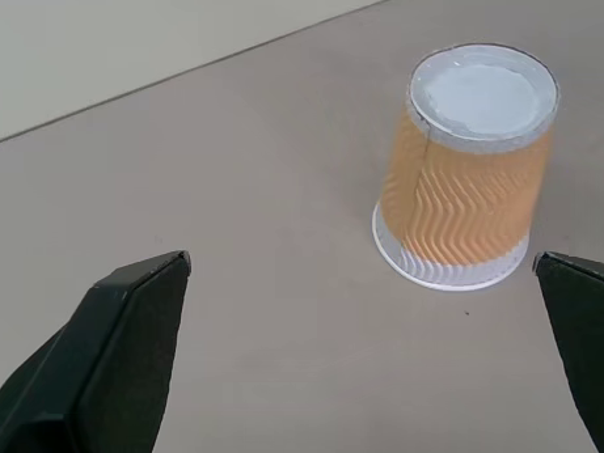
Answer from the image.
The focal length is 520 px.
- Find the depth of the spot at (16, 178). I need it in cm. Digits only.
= 29.3
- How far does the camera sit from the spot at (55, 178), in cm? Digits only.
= 28.9
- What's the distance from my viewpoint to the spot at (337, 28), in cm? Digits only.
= 34.5
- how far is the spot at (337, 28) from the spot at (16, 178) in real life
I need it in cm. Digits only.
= 21.8
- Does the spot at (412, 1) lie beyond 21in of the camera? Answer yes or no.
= No
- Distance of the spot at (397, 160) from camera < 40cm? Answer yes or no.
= Yes
